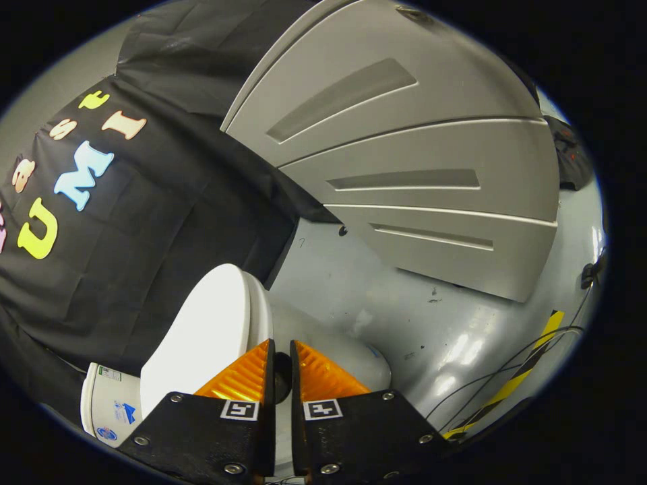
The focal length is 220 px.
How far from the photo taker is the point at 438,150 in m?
0.146

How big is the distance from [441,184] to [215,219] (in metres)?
0.972

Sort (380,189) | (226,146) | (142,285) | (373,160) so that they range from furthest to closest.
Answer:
(226,146), (142,285), (380,189), (373,160)

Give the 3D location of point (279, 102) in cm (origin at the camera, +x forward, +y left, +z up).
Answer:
(17.3, 3.6, 15.9)

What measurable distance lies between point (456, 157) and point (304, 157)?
0.186m

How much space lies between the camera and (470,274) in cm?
29.8

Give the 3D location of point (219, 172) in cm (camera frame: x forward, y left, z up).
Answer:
(95.3, 49.8, 40.4)

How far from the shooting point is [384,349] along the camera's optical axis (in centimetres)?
46.6

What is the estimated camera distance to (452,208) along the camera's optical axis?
201 millimetres

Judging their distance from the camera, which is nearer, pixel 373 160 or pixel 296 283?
pixel 373 160

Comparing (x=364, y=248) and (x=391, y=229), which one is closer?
(x=391, y=229)

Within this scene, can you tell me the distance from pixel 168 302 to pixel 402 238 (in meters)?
0.975

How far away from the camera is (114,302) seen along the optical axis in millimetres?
622

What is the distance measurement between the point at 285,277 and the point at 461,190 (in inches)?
33.15

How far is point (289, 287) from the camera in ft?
2.867

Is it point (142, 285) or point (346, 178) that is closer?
point (346, 178)

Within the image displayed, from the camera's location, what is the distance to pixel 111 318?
0.593m

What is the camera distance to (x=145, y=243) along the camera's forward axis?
74.9 centimetres

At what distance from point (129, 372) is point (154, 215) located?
3.033 ft

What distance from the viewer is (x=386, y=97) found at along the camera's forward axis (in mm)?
121

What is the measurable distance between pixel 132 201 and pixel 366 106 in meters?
1.072

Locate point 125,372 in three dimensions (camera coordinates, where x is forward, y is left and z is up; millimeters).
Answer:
(540, 921, -733)

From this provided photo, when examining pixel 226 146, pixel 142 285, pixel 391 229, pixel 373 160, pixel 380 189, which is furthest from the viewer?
pixel 226 146
